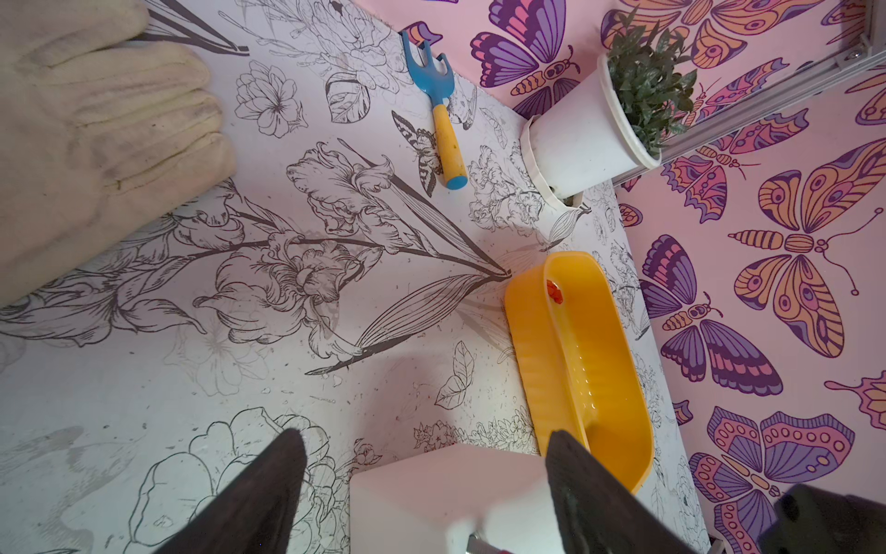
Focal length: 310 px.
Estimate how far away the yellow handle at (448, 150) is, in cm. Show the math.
Actual size ≈ 10.5 cm
Endpoints: (438, 104), (458, 188)
Apparent size = √((458 − 438)² + (188 − 104)²) = 86 px
Depth = focal length × actual size ÷ apparent size = 310 × 10.5 ÷ 86 = 37.8 cm
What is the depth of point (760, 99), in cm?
59.1
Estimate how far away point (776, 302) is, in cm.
56.6
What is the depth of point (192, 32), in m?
0.233
